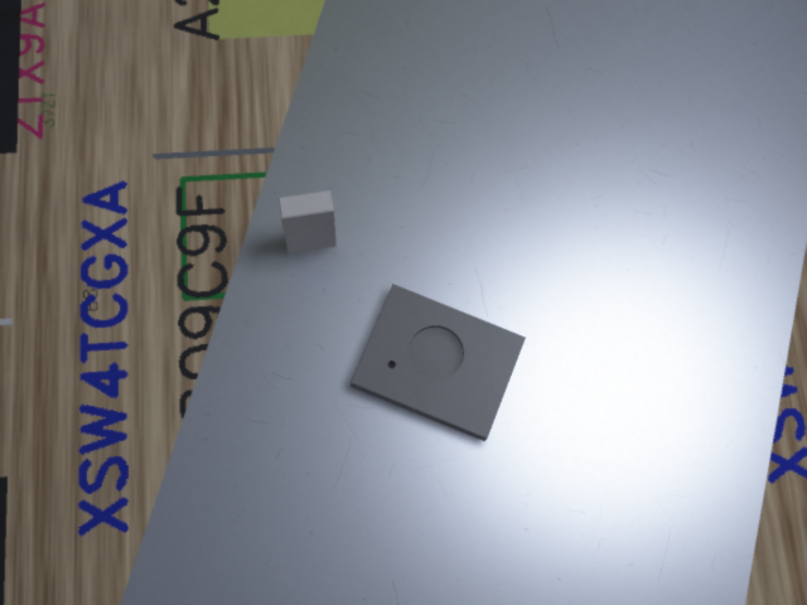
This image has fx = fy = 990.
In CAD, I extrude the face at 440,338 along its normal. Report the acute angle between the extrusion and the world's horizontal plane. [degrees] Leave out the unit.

90

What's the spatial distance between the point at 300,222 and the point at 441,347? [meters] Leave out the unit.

0.11

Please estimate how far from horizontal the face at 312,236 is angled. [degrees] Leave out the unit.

90

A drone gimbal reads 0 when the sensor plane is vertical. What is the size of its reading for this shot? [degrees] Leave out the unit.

74

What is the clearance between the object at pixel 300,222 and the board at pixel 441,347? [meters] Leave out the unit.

0.04

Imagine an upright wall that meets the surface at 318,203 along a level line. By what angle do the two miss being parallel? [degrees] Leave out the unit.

90

